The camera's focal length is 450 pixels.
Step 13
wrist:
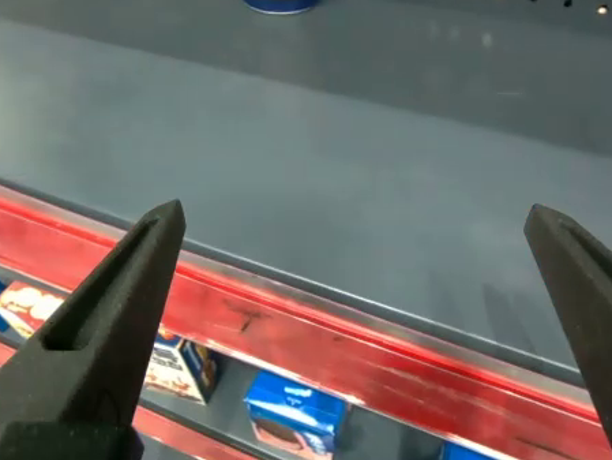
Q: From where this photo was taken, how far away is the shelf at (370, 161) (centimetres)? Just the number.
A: 25.5
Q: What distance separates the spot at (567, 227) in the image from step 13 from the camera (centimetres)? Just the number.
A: 10.4
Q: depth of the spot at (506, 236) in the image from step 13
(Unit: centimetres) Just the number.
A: 22.2
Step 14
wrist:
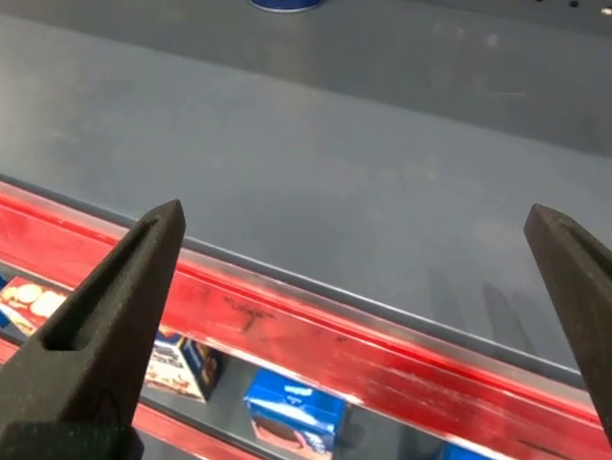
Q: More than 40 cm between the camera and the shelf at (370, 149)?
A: No.
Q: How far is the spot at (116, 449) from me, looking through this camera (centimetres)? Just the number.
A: 6.3
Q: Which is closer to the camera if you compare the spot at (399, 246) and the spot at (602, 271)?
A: spot at (602, 271)
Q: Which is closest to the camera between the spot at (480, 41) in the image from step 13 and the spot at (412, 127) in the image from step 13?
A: spot at (412, 127) in the image from step 13
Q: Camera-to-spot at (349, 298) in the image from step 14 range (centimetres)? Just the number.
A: 19.9
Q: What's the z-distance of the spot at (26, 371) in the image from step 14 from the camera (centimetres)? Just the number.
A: 7.2
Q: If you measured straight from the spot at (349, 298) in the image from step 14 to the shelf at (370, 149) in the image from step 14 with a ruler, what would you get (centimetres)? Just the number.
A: 10.1
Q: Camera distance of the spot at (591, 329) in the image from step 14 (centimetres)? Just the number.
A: 9.0
